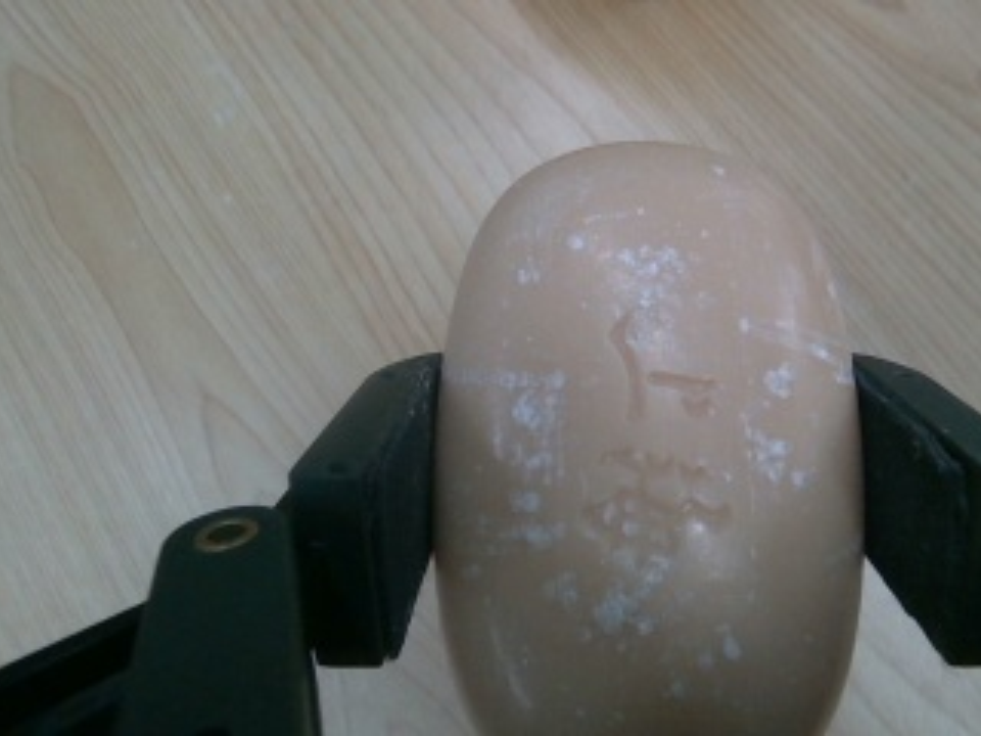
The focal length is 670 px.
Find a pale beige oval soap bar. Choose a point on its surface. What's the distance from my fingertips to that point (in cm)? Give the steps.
Where the fingertips would meet: at (640, 406), depth ≈ 11.2 cm
Pale beige oval soap bar: at (648, 513), depth ≈ 6.8 cm
Forward = object depth − fingertip depth = 6.8 − 11.2 = -4.4 cm
Right of the fingertips ≈ -0.3 cm
Down from the fingertips ≈ 0.8 cm
Distance = √(forward² + right² + down²) = √((-4.4)² + (-0.3)² + 0.8²) = 4.5 cm
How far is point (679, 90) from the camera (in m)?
0.189
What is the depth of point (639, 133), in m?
0.187
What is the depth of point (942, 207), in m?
0.177
